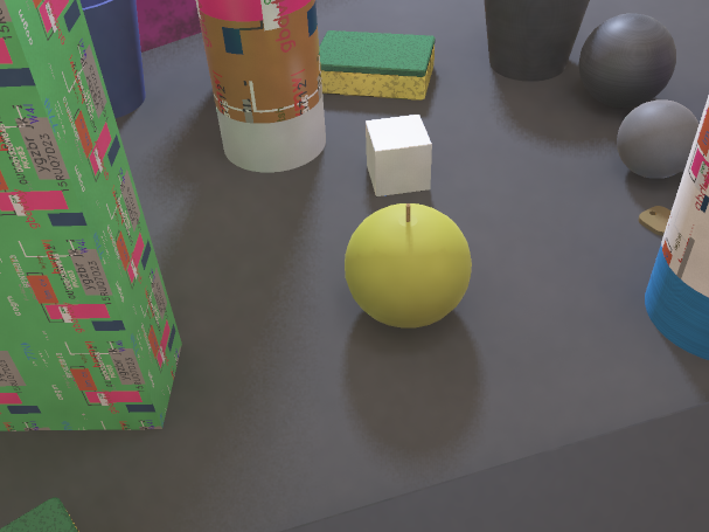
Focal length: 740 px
Is the ball at (657,138) farther from the camera than the sponge at (376,64), or is it the other way around? -> The sponge
what depth is the block at (398,154) at
Report lengths in cm. -> 47.6 cm
What's the distance to point (535,402) from the camera position? Report lengths in cm. -> 37.1 cm
How far apart, point to point, are the block at (398,154) and the sponge at (376,64)? Report lengths in cm. -> 12.9 cm
I need the actual distance from point (25,463) to the ball at (657,138), not the on-screen one. Report lengths in cm. -> 40.2 cm
How far away from the viewer does point (30,276) sit? Report lengths in cm. -> 29.5 cm
Determine whether point (25,463) is positioned farther from the camera than point (147,67). -> No
